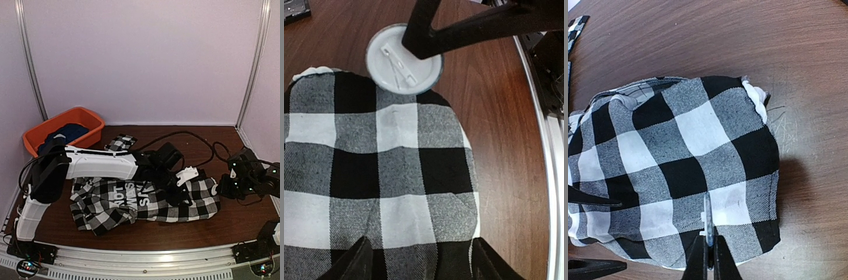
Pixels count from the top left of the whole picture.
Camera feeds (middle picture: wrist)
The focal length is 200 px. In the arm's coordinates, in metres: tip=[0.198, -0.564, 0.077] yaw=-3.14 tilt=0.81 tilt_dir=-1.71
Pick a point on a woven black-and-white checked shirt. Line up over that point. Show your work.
Woven black-and-white checked shirt: at (374, 175)
Going straight down, the gripper lands at: (415, 242)
Gap right in the image ≈ -0.032 m
Gap up in the image ≈ 0.049 m
Image right, in the arm's axes = (cos(yaw), sin(yaw)) = (cos(-3.14), sin(-3.14)) = (-1.000, -0.002)
Image up, in the arm's axes = (-sin(yaw), cos(yaw)) = (0.002, -1.000)
Move = gap right * image right + gap up * image up = -0.032 * (-1.000, -0.002) + 0.049 * (0.002, -1.000) = (0.032, -0.049) m
New position = tip + move = (0.198, -0.564) + (0.032, -0.049) = (0.230, -0.613) m
Length of the move = sqrt(0.032^2 + (-0.049)^2) = 0.059 m
Lined up before the move (within 0.02 m)? 0.059 >= 0.02, so no
